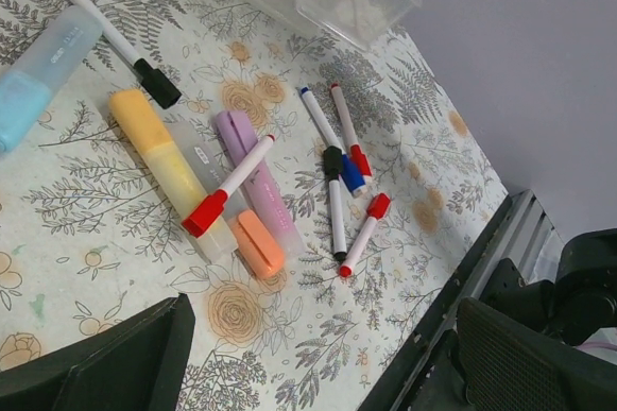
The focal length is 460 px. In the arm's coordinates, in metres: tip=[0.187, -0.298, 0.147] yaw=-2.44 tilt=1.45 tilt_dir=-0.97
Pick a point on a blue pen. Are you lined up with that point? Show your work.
Blue pen: pixel (353, 178)
Spot straight below the gripper: (154, 382)
Offset right in the image: about 0.134 m
Offset up in the image: about 0.199 m
Image right, in the arm's axes = (cos(yaw), sin(yaw)) = (cos(-2.44), sin(-2.44)) = (-0.764, -0.645)
Image up, in the arm's axes = (-sin(yaw), cos(yaw)) = (0.645, -0.764)
Move = offset right * image right + offset up * image up = 0.134 * (-0.764, -0.645) + 0.199 * (0.645, -0.764) = (0.026, -0.238) m
Target = tip + move = (0.187, -0.298) + (0.026, -0.238) = (0.213, -0.536) m
Length of the move = sqrt(0.026^2 + (-0.238)^2) = 0.239 m
Lined up (within 0.02 m)? 0.239 >= 0.02, so no
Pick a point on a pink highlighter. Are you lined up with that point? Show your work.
Pink highlighter: pixel (234, 123)
Spot straight below the gripper: (154, 382)
Offset right in the image: about 0.013 m
Offset up in the image: about 0.181 m
Image right, in the arm's axes = (cos(yaw), sin(yaw)) = (cos(-2.44), sin(-2.44)) = (-0.764, -0.645)
Image up, in the arm's axes = (-sin(yaw), cos(yaw)) = (0.645, -0.764)
Move = offset right * image right + offset up * image up = 0.013 * (-0.764, -0.645) + 0.181 * (0.645, -0.764) = (0.107, -0.147) m
Target = tip + move = (0.187, -0.298) + (0.107, -0.147) = (0.294, -0.445) m
Length of the move = sqrt(0.107^2 + (-0.147)^2) = 0.182 m
Lined up (within 0.02 m)? 0.182 >= 0.02, so no
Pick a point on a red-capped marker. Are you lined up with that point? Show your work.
Red-capped marker: pixel (377, 210)
Spot straight below the gripper: (154, 382)
Offset right in the image: about 0.164 m
Offset up in the image: about 0.178 m
Image right, in the arm's axes = (cos(yaw), sin(yaw)) = (cos(-2.44), sin(-2.44)) = (-0.764, -0.645)
Image up, in the arm's axes = (-sin(yaw), cos(yaw)) = (0.645, -0.764)
Move = offset right * image right + offset up * image up = 0.164 * (-0.764, -0.645) + 0.178 * (0.645, -0.764) = (-0.010, -0.242) m
Target = tip + move = (0.187, -0.298) + (-0.010, -0.242) = (0.177, -0.540) m
Length of the move = sqrt((-0.010)^2 + (-0.242)^2) = 0.242 m
Lined up (within 0.02 m)? 0.242 >= 0.02, so no
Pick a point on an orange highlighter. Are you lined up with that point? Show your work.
Orange highlighter: pixel (258, 245)
Spot straight below the gripper: (154, 382)
Offset right in the image: about 0.043 m
Offset up in the image: about 0.092 m
Image right, in the arm's axes = (cos(yaw), sin(yaw)) = (cos(-2.44), sin(-2.44)) = (-0.764, -0.645)
Image up, in the arm's axes = (-sin(yaw), cos(yaw)) = (0.645, -0.764)
Move = offset right * image right + offset up * image up = 0.043 * (-0.764, -0.645) + 0.092 * (0.645, -0.764) = (0.026, -0.098) m
Target = tip + move = (0.187, -0.298) + (0.026, -0.098) = (0.213, -0.396) m
Length of the move = sqrt(0.026^2 + (-0.098)^2) = 0.101 m
Lined up (within 0.02 m)? 0.101 >= 0.02, so no
